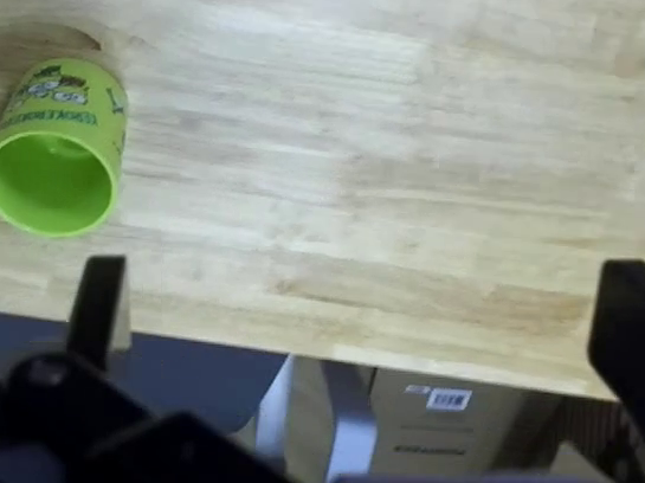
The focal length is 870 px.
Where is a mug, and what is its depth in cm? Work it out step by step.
Position in the image: (38, 166)
Endpoints: (12, 223), (94, 64)
Span in pixels = √((94 − 12)² + (223 − 64)²) = 179 px
Actual span ≈ 12.2 cm
Distance from the camera = focal length × actual span ÷ span in pixels = 870 × 12.2 ÷ 179 = 59.3 cm
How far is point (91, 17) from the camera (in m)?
0.59
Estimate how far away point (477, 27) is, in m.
0.58
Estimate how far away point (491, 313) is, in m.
0.74
